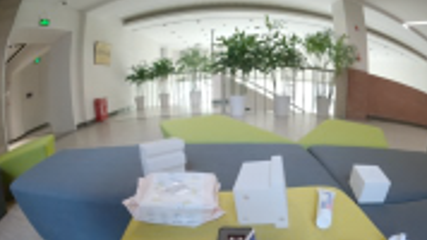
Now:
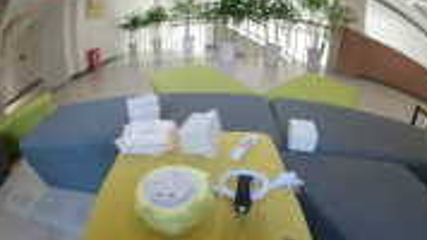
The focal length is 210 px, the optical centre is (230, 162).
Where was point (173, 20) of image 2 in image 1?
[180, 73]
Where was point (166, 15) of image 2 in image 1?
[173, 68]
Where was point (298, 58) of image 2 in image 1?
[305, 109]
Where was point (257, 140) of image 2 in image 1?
[335, 196]
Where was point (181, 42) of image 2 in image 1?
[188, 97]
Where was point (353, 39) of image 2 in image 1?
[359, 79]
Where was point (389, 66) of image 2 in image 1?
[395, 101]
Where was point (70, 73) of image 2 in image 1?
[77, 121]
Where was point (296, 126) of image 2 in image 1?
[364, 172]
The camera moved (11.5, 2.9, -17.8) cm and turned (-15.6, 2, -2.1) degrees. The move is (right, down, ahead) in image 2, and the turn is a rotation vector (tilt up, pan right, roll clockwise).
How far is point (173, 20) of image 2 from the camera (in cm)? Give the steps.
Same point in image 1: (180, 73)
Lens distortion: too large to triangulate
Depth by eye ≈ 456.1 cm
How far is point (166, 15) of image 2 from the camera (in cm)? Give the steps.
Same point in image 1: (173, 68)
Lens distortion: too large to triangulate
Depth by eye ≈ 446.2 cm
